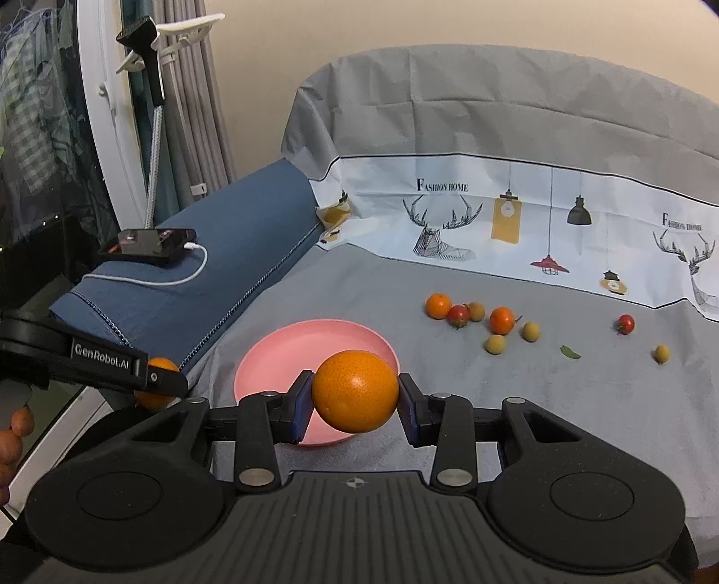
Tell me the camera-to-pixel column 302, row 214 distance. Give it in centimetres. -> 67.5 cm.
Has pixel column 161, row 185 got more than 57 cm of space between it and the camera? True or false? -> True.
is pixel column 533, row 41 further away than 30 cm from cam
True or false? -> True.
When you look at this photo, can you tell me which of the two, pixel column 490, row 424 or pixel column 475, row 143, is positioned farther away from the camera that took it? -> Pixel column 475, row 143.
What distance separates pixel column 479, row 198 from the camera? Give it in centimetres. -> 67.7 cm.
